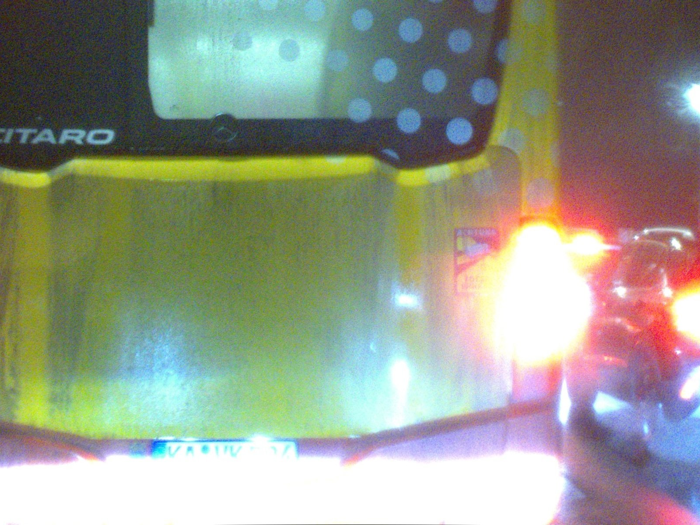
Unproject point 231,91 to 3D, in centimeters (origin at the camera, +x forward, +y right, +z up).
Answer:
(534, -42, 61)

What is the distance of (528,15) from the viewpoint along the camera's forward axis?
5387mm

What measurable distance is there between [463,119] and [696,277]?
5.16 meters

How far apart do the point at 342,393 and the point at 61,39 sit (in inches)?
63.0

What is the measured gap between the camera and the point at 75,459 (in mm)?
5377

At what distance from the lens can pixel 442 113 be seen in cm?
542

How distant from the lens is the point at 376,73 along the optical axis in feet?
17.7

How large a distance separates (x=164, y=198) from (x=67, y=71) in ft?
1.87

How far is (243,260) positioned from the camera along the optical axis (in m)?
5.34

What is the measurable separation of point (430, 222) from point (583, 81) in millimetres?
767

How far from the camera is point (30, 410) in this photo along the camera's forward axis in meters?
5.34

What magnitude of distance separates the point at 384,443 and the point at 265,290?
2.28ft

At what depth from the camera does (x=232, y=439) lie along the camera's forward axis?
5.42 m

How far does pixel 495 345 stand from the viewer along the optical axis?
213 inches

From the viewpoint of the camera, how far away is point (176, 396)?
17.6 feet

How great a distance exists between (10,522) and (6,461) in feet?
0.72

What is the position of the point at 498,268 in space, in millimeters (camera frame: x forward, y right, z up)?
(5414, 535, -21)

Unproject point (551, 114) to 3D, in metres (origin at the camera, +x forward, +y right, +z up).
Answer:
(5.41, 0.73, 0.53)
